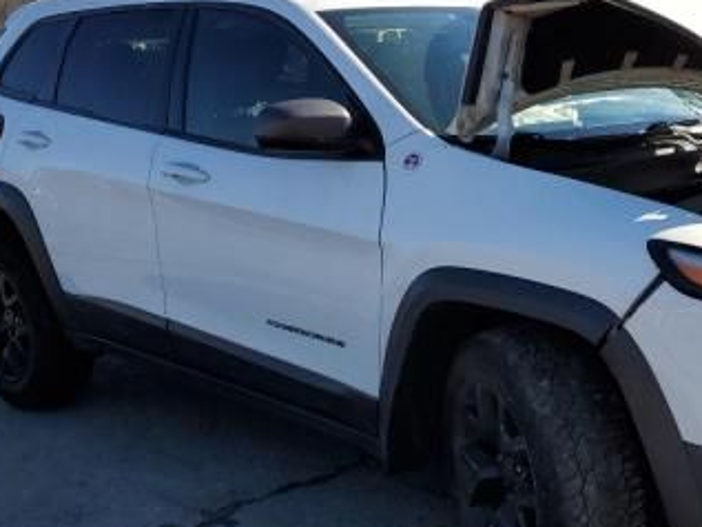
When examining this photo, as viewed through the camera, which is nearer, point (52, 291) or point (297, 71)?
point (297, 71)

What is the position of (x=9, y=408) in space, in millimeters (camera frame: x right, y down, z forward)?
(-1608, 689, 5758)

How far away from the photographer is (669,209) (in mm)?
3006

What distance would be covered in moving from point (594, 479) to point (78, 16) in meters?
3.35

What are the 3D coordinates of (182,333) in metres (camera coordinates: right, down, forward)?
(-0.63, 0.26, 4.53)

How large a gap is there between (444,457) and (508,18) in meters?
1.39

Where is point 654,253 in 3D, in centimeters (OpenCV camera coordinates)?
(76, -3, 288)

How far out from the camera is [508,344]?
3.23 m

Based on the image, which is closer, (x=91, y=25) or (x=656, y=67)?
(x=656, y=67)

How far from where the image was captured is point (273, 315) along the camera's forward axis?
13.3 feet

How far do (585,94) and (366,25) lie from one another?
818mm

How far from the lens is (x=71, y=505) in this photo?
4527 millimetres

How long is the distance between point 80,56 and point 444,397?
2500mm

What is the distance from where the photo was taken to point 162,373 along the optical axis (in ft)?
15.9

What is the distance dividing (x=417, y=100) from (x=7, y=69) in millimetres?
2616

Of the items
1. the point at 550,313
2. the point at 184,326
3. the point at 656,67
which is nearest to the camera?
the point at 550,313

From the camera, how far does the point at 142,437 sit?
5.20m

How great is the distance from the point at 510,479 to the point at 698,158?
116cm

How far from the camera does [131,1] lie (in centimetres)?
497

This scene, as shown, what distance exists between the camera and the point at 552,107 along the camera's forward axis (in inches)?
160

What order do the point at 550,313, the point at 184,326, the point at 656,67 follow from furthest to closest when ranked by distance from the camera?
the point at 184,326
the point at 656,67
the point at 550,313

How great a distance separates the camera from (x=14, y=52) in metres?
5.63

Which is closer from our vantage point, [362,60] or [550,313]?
[550,313]
